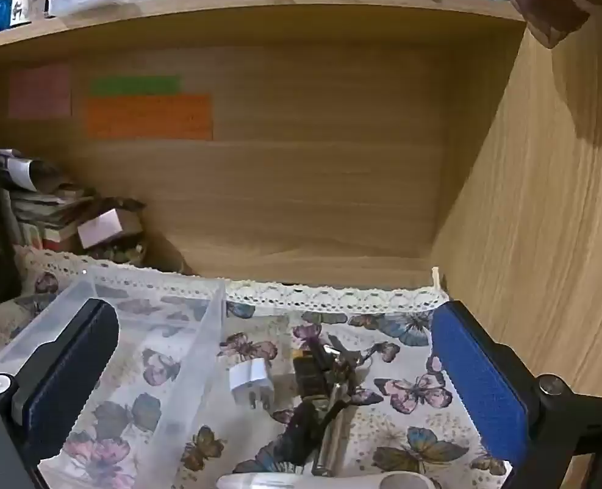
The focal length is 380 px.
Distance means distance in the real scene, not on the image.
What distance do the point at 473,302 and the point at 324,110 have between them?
0.968 ft

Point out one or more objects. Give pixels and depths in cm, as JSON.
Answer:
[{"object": "white plug adapter", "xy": [249, 381], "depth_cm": 30.6}, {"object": "metal cylinder", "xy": [332, 442], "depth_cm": 27.1}, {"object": "bin", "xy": [137, 381], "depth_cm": 32.3}]

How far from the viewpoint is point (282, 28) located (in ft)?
1.08

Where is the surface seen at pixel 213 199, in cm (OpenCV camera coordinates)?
(-12.2, -6.2, 51.8)

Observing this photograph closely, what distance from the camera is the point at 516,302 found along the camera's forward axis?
271mm

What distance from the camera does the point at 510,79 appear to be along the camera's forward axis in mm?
267

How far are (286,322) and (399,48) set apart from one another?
0.37 metres

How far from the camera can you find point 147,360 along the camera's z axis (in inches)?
13.94

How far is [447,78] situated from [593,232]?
32.5 cm

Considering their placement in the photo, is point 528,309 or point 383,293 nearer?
point 528,309

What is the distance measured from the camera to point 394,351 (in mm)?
393

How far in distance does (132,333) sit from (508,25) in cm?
48.6

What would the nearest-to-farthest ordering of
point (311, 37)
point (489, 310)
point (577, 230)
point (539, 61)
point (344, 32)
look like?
point (577, 230) < point (539, 61) < point (489, 310) < point (344, 32) < point (311, 37)

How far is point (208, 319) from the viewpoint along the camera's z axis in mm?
354

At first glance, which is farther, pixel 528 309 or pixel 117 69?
pixel 117 69

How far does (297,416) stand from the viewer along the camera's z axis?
287 mm

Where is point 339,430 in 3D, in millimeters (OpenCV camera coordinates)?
(34, 155, 285)

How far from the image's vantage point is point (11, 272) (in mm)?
414
